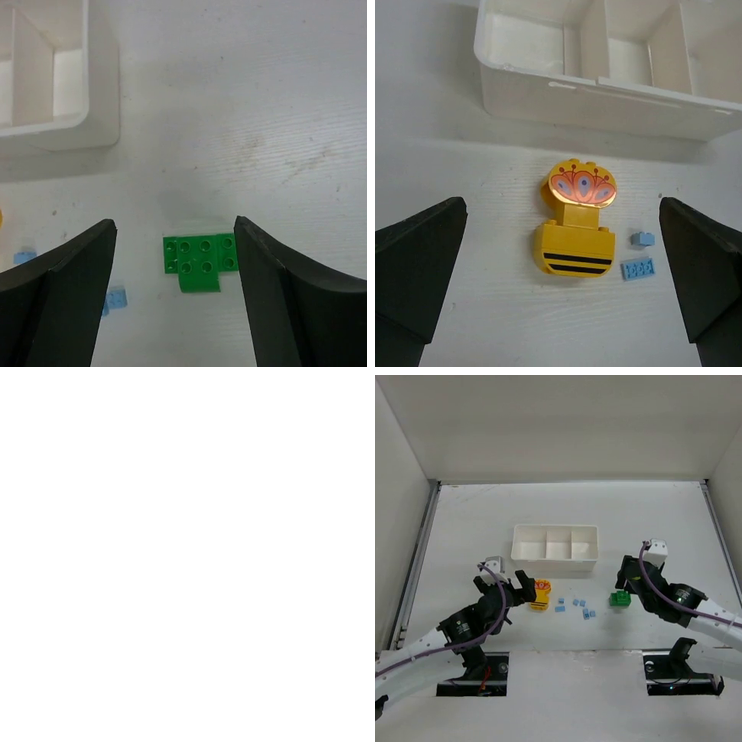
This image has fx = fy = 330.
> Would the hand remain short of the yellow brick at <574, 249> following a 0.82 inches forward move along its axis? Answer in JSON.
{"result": true}
